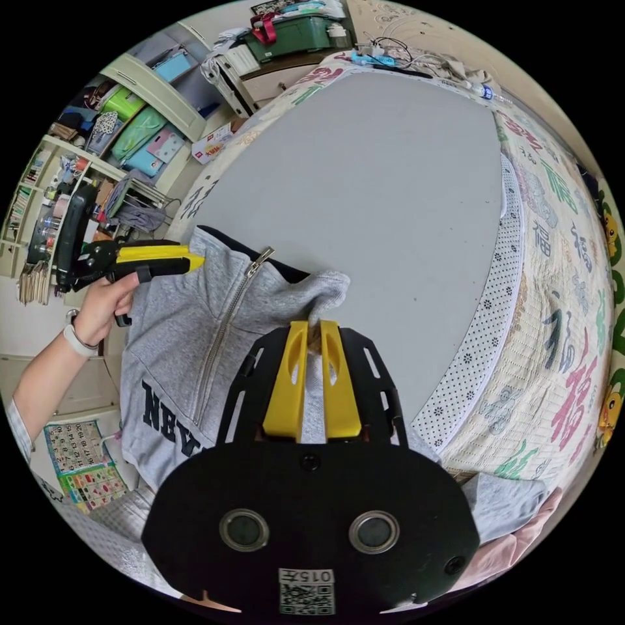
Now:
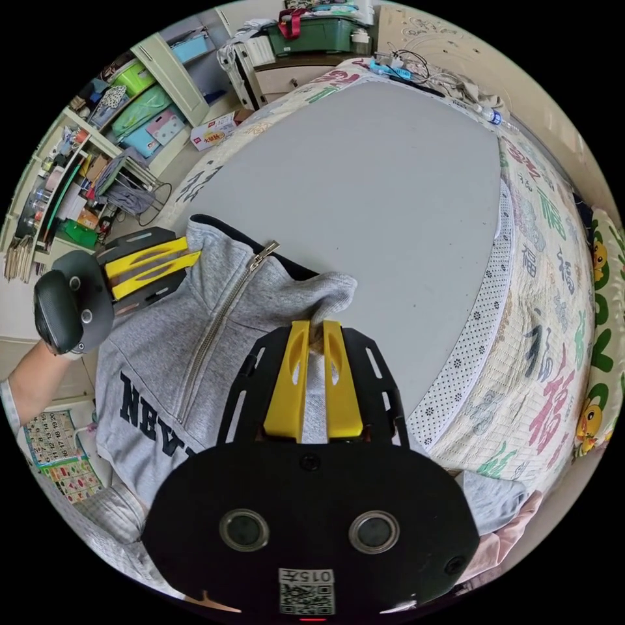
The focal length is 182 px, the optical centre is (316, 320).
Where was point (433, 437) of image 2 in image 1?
[444, 439]
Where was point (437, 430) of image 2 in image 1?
[448, 430]
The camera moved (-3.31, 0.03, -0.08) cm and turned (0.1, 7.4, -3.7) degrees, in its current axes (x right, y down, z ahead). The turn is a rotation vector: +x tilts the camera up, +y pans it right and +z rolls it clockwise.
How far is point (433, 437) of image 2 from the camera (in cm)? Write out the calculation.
In image 1: (444, 439)
Lens distortion: too large to triangulate
Estimated depth ≈ 20.4 cm
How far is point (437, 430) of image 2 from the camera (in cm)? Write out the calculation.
In image 1: (448, 430)
Lens distortion: too large to triangulate
Estimated depth ≈ 20.5 cm
